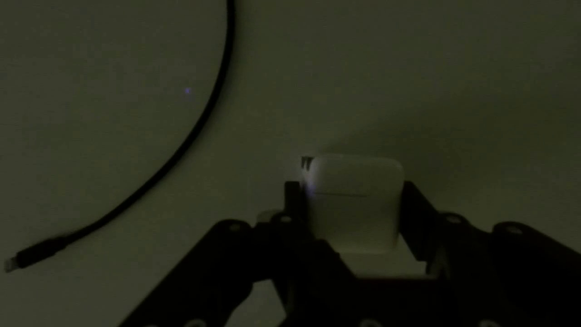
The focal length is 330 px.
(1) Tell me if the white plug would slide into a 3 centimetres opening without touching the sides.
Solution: no
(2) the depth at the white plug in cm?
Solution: 14.2
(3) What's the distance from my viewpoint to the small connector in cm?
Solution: 16.4
